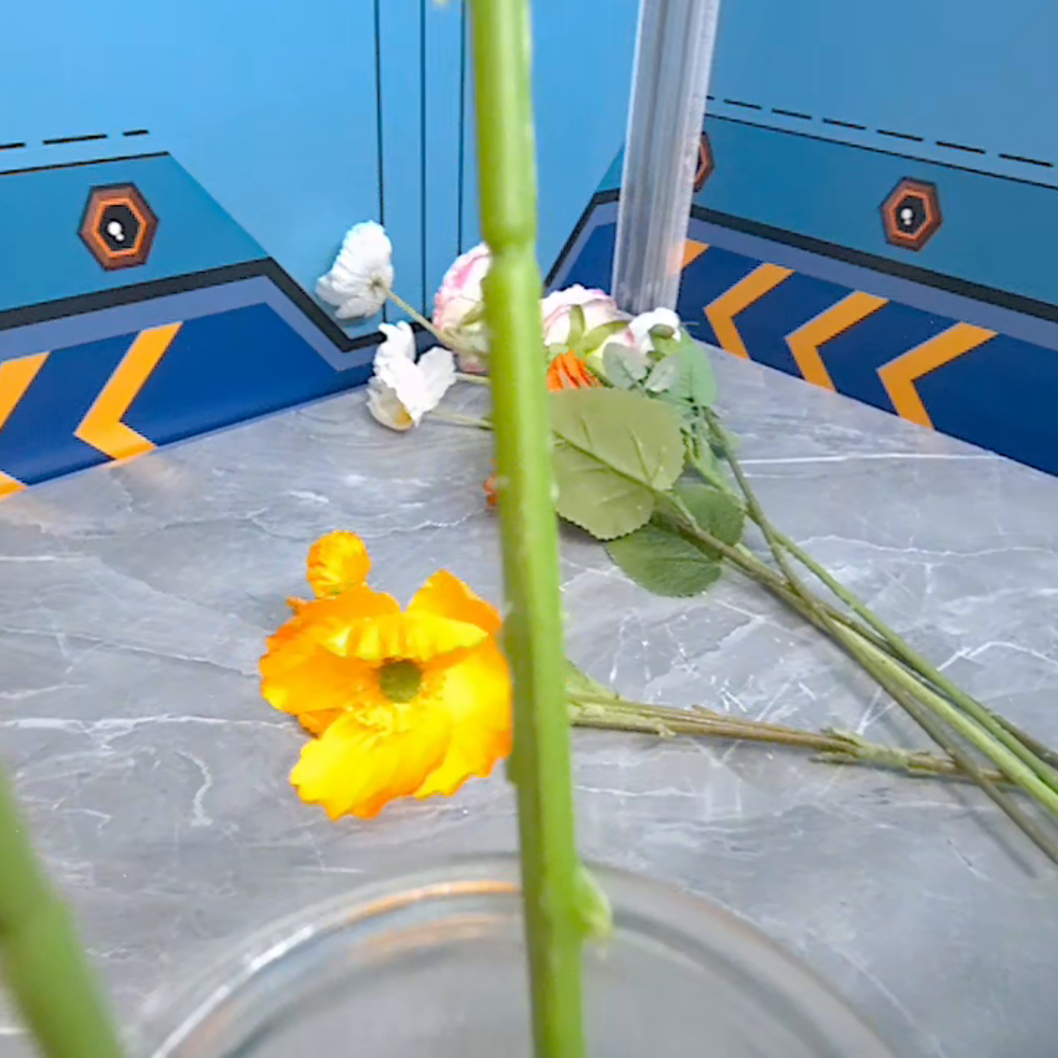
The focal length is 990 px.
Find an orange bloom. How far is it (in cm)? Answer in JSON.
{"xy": [393, 680], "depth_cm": 23.6}
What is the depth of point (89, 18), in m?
0.510
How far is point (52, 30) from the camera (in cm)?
50.2
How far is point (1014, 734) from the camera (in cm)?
42.1
